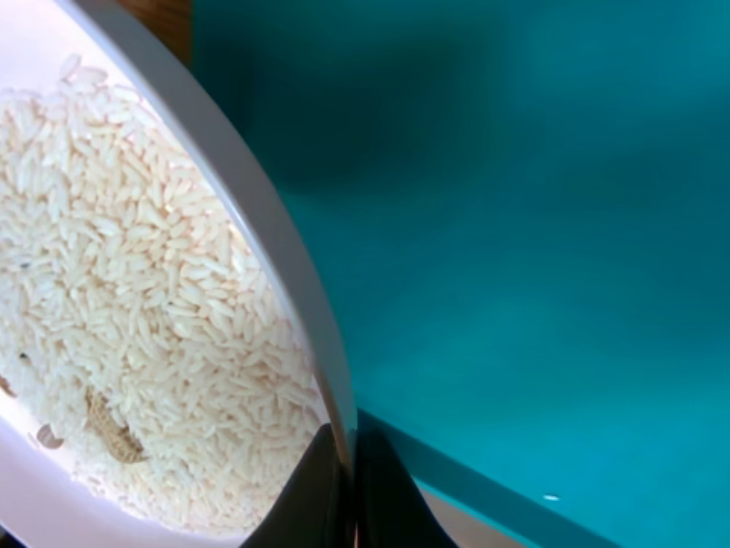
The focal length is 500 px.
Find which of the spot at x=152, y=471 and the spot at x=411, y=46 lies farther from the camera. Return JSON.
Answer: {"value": "spot at x=411, y=46"}
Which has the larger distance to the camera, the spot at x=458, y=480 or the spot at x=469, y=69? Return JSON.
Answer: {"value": "spot at x=458, y=480"}
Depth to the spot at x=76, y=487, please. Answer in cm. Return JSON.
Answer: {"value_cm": 14.4}
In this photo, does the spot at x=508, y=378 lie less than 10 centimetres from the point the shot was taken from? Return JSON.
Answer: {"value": false}
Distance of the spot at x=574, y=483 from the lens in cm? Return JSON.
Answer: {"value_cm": 22.4}
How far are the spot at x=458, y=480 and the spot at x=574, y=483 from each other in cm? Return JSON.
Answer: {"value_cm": 5.4}
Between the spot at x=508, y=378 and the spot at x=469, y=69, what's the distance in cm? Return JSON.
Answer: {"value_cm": 12.7}
